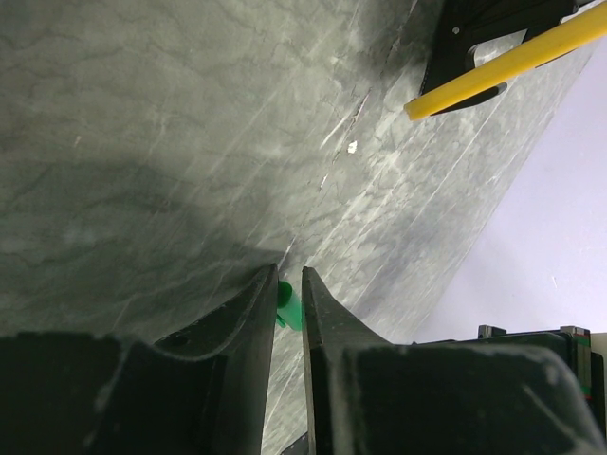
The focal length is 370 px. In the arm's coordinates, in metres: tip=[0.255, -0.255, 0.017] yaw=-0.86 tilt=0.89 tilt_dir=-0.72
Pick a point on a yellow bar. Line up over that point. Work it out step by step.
Yellow bar: at (586, 27)
Spot straight below the gripper: (275, 265)
Offset right in the image ≈ 0.030 m
Offset up in the image ≈ 0.094 m
Image right, in the arm's axes = (cos(yaw), sin(yaw)) = (cos(-0.86), sin(-0.86)) = (0.652, -0.758)
Image up, in the arm's axes = (-sin(yaw), cos(yaw)) = (0.758, 0.652)
Move = offset right · image right + offset up · image up = 0.030 · (0.652, -0.758) + 0.094 · (0.758, 0.652) = (0.091, 0.039) m
Target = tip + move = (0.255, -0.255) + (0.091, 0.039) = (0.346, -0.216) m
Distance to move = √(0.091² + 0.039²) = 0.099 m
Lined up already (within 0.02 m)? 0.099 ≥ 0.02, so no
